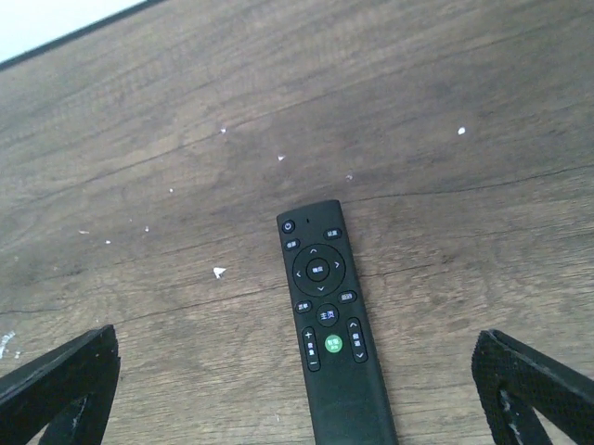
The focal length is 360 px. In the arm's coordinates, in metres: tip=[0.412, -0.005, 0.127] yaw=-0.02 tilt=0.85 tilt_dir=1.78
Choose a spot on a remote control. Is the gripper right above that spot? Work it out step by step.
Remote control: at (349, 403)
Where the gripper would land: (349, 359)
Gap right in the image ≈ -0.002 m
Gap up in the image ≈ -0.020 m
Image right, in the arm's axes = (cos(yaw), sin(yaw)) = (cos(-0.02), sin(-0.02)) = (1.000, -0.020)
Image up, in the arm's axes = (-sin(yaw), cos(yaw)) = (0.020, 1.000)
Move = gap right × image right + gap up × image up = -0.002 × (1.000, -0.020) + (-0.020) × (0.020, 1.000) = (-0.002, -0.020) m
Target = tip + move = (0.412, -0.005) + (-0.002, -0.020) = (0.410, -0.025) m
Length of the move = √((-0.002)² + (-0.020)²) = 0.02010 m
Lined up (within 0.02 m)? 0.02010 ≥ 0.02, so no
